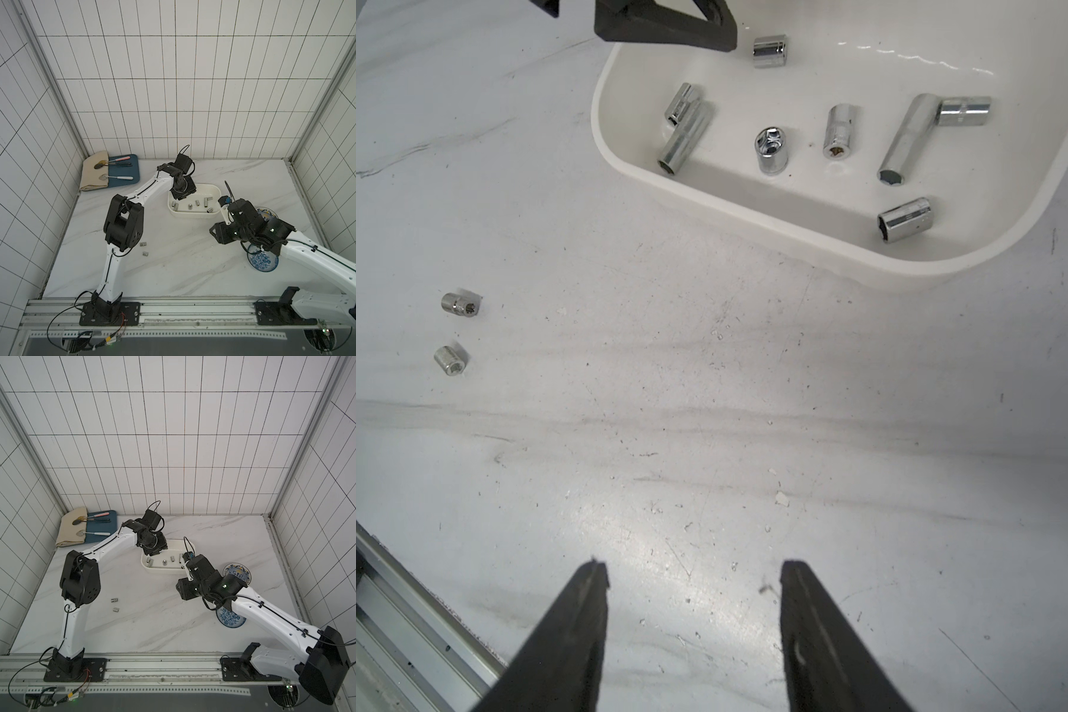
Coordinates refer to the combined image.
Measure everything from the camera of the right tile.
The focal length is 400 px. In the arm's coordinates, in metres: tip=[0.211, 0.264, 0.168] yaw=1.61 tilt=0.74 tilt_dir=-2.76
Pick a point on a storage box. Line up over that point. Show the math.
Storage box: at (754, 215)
Going straight down, the gripper lands at: (773, 506)
Offset right in the picture: about 0.004 m
Offset up in the picture: about 0.138 m
Picture right, in the arm's axes = (cos(yaw), sin(yaw)) = (cos(1.61), sin(1.61)) = (-0.039, 0.999)
Picture up, in the arm's axes = (-sin(yaw), cos(yaw)) = (-0.999, -0.039)
Move = offset right * picture right + offset up * picture up = 0.004 * (-0.039, 0.999) + 0.138 * (-0.999, -0.039) = (-0.138, -0.001) m
Goal = tip + move = (0.211, 0.264) + (-0.138, -0.001) = (0.073, 0.263) m
Length of the move = sqrt((-0.138)^2 + (-0.001)^2) = 0.138 m
Already lined up (within 0.02 m)? 0.138 >= 0.02, so no
